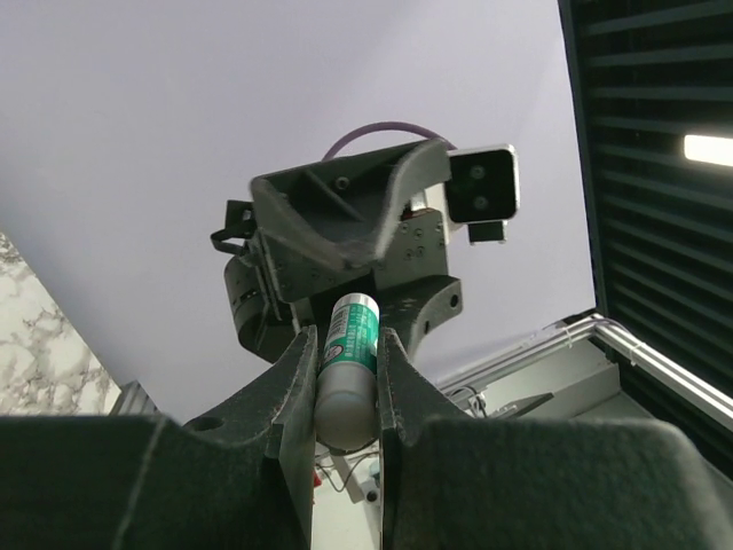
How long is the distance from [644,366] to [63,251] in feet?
3.519

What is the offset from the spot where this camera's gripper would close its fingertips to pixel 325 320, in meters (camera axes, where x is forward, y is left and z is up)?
(0.094, 0.017, -0.003)

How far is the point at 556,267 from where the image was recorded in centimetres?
92.3

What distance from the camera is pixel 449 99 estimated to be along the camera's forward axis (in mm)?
754

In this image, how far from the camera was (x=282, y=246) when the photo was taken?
0.208 meters

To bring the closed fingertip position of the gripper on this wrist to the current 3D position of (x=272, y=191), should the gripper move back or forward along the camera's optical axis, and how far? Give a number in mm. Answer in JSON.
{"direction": "forward", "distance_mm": 32}

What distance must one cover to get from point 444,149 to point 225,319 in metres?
0.692

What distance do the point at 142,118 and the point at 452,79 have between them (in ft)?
1.637

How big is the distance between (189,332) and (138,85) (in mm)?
422

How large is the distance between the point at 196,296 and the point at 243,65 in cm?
39.5

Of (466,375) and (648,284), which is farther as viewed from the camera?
(648,284)

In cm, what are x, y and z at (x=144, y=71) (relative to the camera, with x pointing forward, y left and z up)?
(66.3, 33.6, 31.1)

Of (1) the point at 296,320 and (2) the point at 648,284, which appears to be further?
(2) the point at 648,284

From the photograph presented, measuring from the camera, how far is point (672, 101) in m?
2.027

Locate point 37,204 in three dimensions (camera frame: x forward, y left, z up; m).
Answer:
(0.695, 0.522, 0.119)

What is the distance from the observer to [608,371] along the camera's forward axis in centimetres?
319.3

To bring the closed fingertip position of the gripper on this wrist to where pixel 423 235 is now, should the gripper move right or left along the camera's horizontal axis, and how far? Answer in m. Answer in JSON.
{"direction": "right", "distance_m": 0.036}

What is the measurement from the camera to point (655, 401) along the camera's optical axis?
302.6 centimetres

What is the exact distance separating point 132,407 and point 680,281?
9.367 ft

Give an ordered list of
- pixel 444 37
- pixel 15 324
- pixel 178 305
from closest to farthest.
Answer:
pixel 15 324, pixel 444 37, pixel 178 305

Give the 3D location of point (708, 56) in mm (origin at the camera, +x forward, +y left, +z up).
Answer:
(1760, -1338, 886)

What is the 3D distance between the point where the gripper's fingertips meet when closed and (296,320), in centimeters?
8.8

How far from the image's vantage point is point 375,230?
0.498 ft

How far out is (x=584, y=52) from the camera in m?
2.380

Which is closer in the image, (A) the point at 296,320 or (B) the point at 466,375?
(A) the point at 296,320

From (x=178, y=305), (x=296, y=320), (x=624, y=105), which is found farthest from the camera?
(x=624, y=105)

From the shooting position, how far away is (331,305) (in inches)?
9.54
